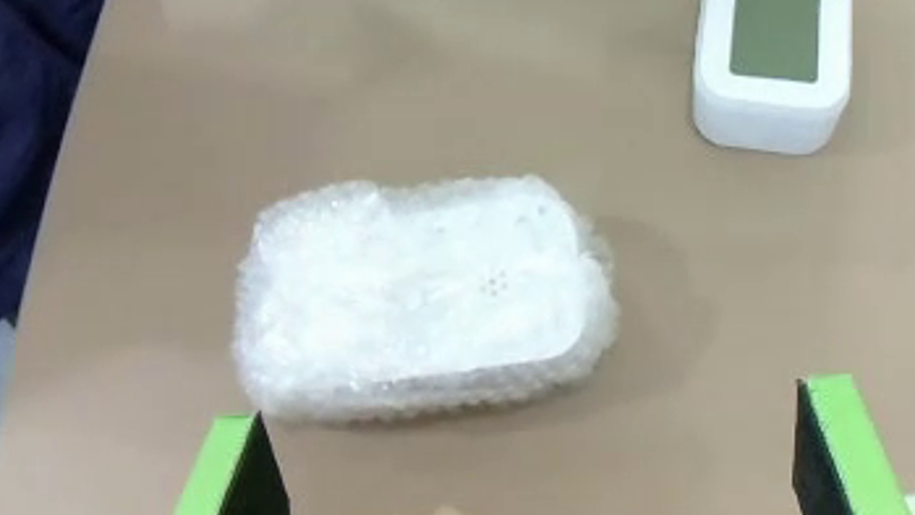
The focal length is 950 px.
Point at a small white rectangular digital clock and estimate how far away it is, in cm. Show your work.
Pixel: (775, 45)
Edges: (701, 8), (850, 20)
Apparent size = sqrt((850 - 701)**2 + (20 - 8)**2) = 149 px
Real size ~ 7.0 cm
Distance from the camera = focal length * real size / apparent size = 950 * 7.0 / 149 = 44.6 cm
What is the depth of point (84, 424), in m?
0.43
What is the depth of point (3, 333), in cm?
154.3
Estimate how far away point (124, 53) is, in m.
0.53
